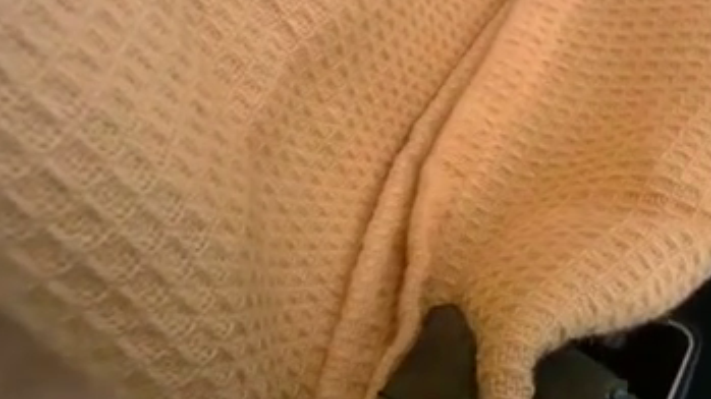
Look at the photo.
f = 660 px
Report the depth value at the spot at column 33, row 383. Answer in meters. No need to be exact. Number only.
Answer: 0.08
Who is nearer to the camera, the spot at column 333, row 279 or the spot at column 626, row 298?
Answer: spot at column 626, row 298
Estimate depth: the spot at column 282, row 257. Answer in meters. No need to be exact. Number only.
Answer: 0.11
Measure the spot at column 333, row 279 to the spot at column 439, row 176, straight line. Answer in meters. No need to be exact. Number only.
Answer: 0.03
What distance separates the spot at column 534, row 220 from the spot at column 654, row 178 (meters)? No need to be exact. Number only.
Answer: 0.02
